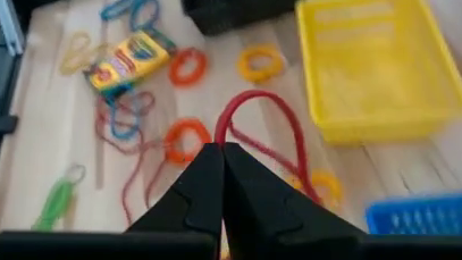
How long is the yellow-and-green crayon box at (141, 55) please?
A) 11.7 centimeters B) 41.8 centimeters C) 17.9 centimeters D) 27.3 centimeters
A)
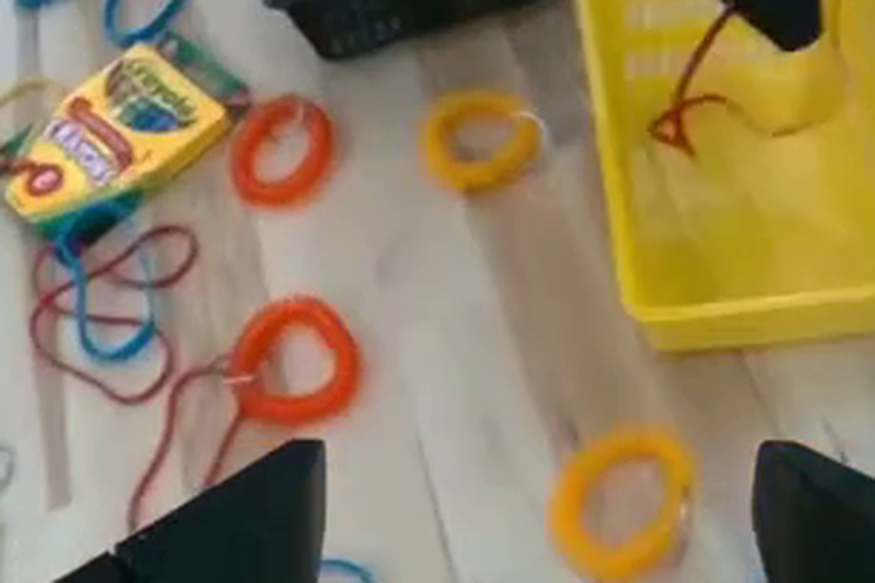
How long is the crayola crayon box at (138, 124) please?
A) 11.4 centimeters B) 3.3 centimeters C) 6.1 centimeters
A)
